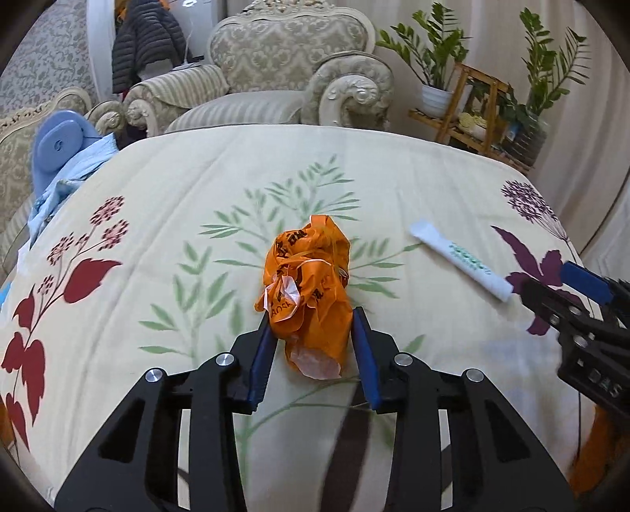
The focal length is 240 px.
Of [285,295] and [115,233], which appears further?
[115,233]

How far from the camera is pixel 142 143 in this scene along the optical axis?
343mm

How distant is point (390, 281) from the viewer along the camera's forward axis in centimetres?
15.6

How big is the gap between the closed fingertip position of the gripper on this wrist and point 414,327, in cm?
6.1

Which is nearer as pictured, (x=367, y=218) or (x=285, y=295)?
(x=285, y=295)

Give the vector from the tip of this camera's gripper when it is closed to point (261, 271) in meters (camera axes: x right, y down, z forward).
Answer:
(-0.036, -0.023, 0.030)

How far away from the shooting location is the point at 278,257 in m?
0.116

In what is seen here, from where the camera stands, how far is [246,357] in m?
0.079

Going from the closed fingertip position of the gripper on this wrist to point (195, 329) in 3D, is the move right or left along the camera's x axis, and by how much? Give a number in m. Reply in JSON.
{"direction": "left", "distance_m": 0.074}

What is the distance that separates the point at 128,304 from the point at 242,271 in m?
0.094

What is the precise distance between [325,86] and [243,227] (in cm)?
77.1

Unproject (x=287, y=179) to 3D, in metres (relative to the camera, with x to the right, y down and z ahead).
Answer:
(-0.028, -0.075, 0.233)

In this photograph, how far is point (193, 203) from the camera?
20.9cm

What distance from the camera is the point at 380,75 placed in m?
0.640

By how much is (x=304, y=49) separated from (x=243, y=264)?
4.765ft

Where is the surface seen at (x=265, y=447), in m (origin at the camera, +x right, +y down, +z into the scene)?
(-0.025, 0.096, 0.090)

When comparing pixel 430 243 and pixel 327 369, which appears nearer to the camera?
pixel 327 369

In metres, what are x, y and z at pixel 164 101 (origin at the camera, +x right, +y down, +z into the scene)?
(-0.724, -0.733, 0.823)

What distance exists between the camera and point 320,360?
0.332ft

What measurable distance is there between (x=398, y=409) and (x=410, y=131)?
5.017 ft

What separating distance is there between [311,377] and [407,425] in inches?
3.04

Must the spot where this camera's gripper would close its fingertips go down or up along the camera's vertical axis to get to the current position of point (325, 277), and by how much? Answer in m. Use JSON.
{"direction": "up", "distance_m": 0.025}

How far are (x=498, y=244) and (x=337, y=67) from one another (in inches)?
31.12

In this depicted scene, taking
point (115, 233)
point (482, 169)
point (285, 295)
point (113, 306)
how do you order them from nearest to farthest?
point (285, 295) → point (113, 306) → point (115, 233) → point (482, 169)

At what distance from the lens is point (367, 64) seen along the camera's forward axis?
621mm

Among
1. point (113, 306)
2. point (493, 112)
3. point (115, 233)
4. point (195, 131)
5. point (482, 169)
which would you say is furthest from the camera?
point (493, 112)

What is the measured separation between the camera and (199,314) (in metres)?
0.137
